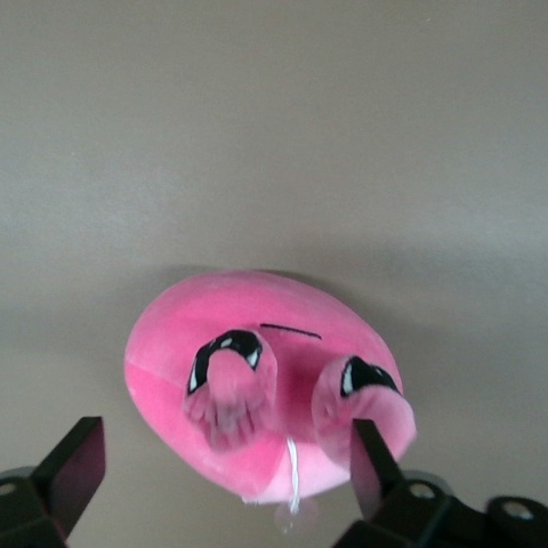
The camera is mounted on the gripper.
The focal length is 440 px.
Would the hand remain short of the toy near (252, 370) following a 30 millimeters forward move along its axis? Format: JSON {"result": true}
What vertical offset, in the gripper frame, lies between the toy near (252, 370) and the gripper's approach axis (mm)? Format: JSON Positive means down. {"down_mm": -15}
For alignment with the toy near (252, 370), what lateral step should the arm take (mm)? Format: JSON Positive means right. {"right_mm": 9}
